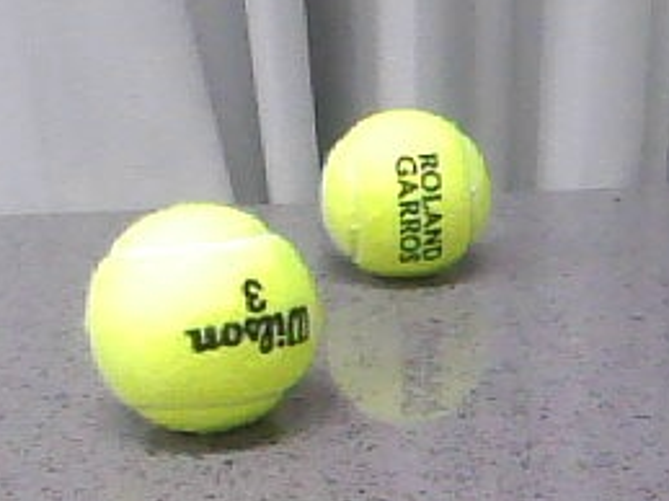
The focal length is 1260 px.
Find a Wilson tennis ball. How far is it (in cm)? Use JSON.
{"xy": [205, 318], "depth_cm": 34.6}
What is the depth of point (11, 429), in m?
0.392
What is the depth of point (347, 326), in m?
0.468
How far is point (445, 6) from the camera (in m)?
0.622
